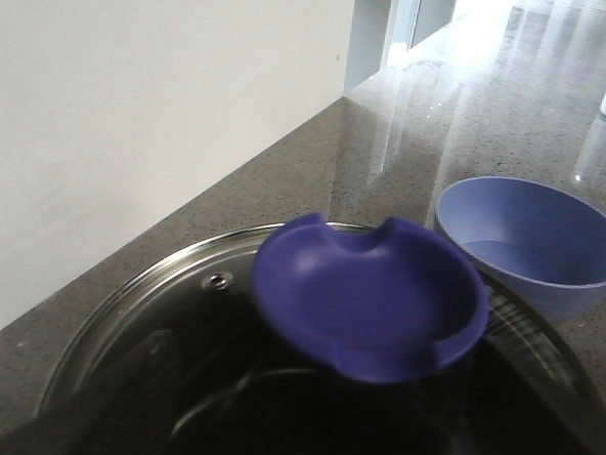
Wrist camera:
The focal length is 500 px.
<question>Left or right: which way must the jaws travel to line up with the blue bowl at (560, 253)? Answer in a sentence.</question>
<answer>It's right for the blue bowl at (560, 253).</answer>
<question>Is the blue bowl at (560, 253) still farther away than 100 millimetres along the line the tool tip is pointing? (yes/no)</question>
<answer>Yes.</answer>
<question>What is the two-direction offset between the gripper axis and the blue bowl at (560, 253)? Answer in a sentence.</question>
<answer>Move 207 millimetres to the right and 107 millimetres down.</answer>
